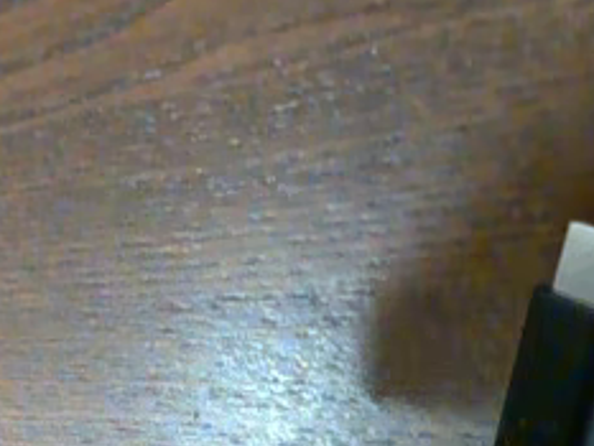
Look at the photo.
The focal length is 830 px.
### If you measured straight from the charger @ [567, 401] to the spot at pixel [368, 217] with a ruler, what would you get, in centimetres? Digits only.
3.0

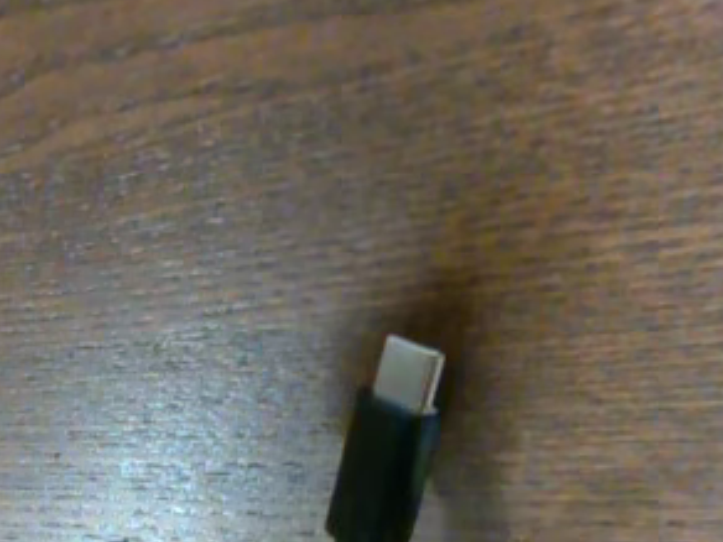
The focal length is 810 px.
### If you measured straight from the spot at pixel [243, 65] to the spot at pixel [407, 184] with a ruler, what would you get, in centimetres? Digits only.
2.4

